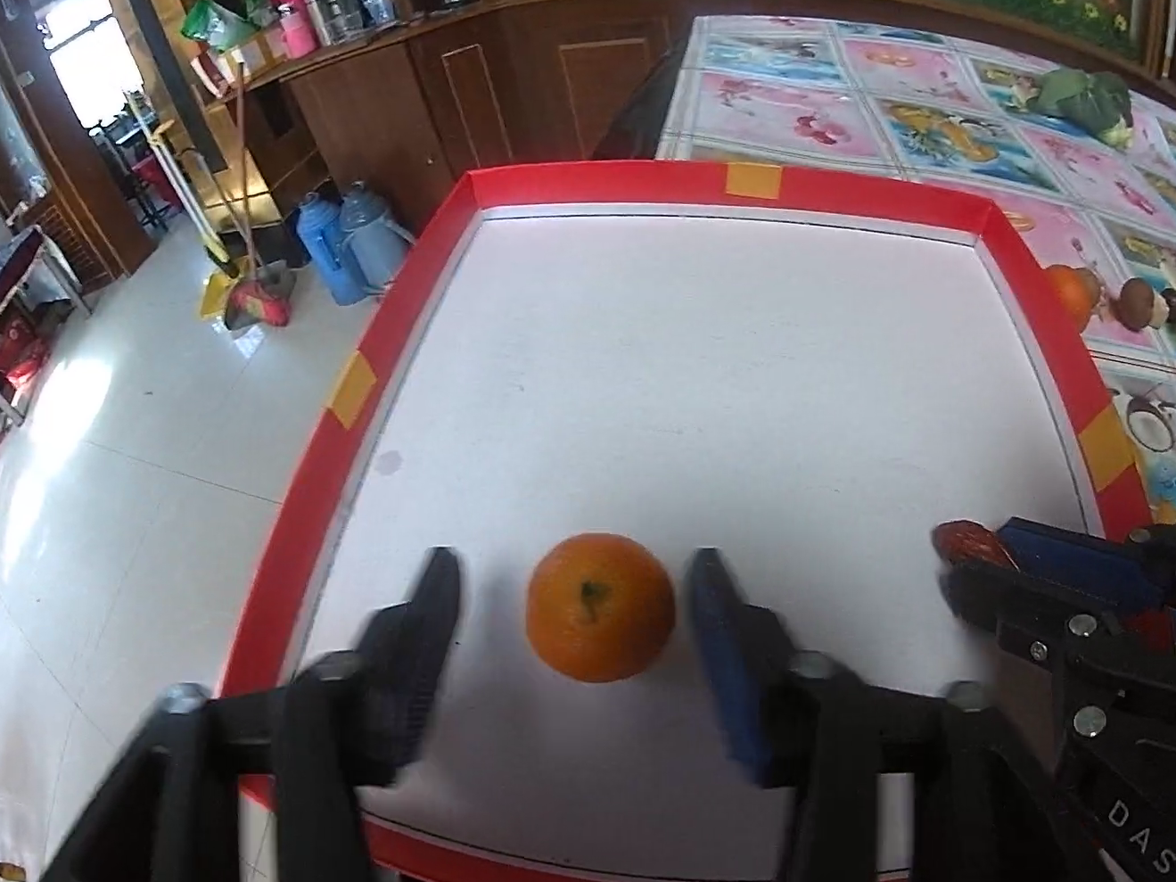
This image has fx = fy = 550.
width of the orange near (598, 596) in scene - 32 millimeters
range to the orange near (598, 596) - 107 millimeters
